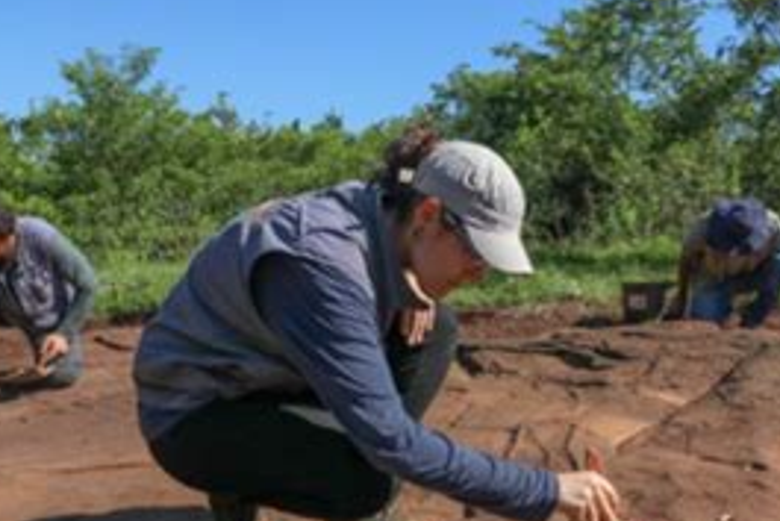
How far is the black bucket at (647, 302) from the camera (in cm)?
619.1
